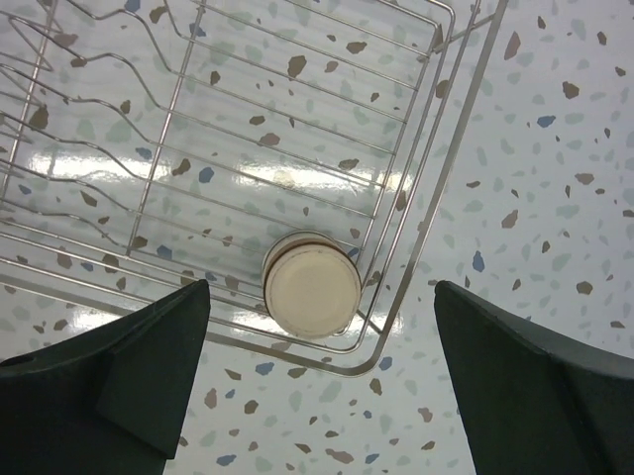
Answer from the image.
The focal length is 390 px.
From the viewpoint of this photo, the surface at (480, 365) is one hundred three millimetres away.
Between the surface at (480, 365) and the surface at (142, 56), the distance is three hundred sixty-seven millimetres.
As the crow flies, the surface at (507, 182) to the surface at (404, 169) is one hundred seven millimetres.
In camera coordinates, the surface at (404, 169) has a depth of three hundred seventy-five millimetres.
